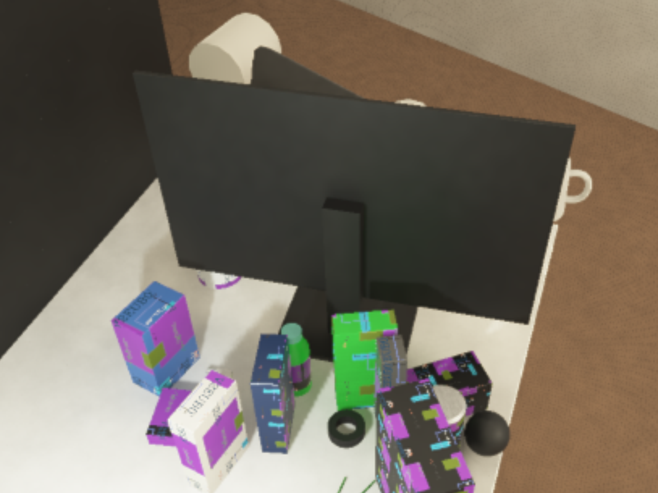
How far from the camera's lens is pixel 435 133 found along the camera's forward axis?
98.8 centimetres

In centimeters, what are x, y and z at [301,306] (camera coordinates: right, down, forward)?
(-4.8, 10.5, 131.7)

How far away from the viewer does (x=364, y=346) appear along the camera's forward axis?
3.491ft

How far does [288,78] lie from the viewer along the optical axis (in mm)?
1264

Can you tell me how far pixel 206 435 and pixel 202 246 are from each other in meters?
0.36

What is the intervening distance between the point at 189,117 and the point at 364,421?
20.04 inches

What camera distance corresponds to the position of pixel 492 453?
1061mm

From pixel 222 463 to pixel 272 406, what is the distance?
0.12 m

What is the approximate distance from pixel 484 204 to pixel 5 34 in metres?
0.73

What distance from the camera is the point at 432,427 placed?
0.89 meters

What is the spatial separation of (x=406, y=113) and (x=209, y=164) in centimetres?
31.4

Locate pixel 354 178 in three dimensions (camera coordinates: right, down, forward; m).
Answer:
(0.037, -0.095, 1.072)

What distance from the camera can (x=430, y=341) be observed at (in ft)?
4.14

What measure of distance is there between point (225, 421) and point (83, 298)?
0.47 metres

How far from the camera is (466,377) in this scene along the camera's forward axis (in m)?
1.12

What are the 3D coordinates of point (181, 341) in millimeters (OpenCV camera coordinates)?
(-230, 150, 1187)

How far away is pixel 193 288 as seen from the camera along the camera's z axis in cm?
137.2

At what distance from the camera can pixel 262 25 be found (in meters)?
1.31
